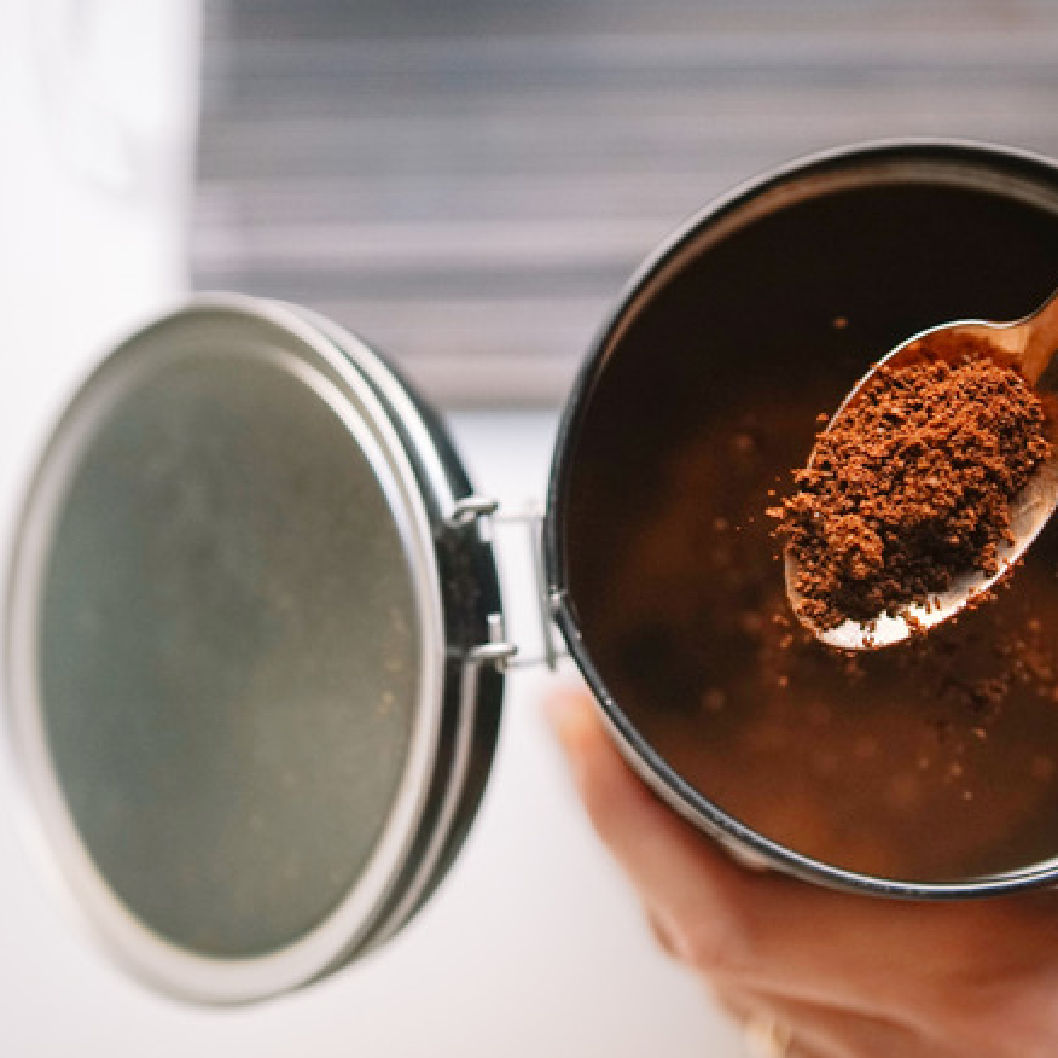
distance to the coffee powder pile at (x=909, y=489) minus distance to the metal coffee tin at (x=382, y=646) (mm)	-30
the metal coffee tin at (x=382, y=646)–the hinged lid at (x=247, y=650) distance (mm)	29
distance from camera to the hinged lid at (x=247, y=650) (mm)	208
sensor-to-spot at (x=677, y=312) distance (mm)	190
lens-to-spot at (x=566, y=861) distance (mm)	271
